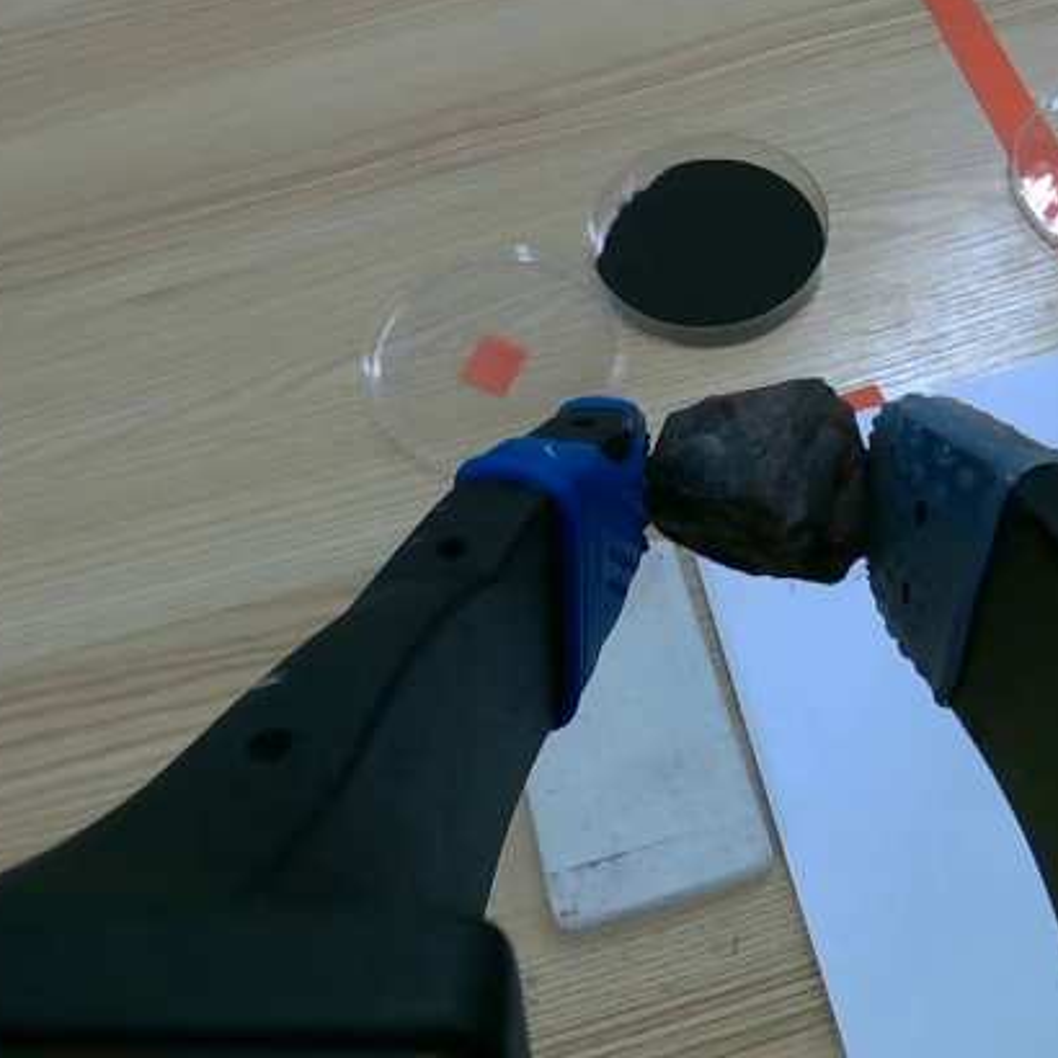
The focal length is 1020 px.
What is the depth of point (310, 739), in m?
0.078
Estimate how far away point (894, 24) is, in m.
0.427
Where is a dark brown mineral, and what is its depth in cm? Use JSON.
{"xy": [757, 476], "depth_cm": 13.9}
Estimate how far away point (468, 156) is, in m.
0.414
